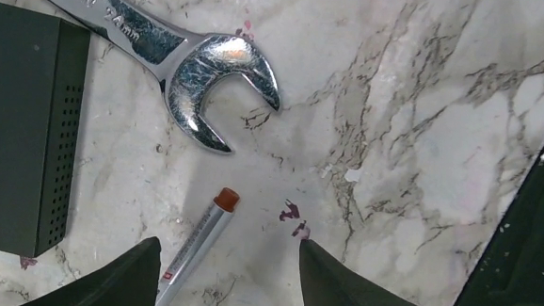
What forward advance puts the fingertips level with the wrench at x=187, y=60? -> Approx. 6.4 centimetres
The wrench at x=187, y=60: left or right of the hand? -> Left
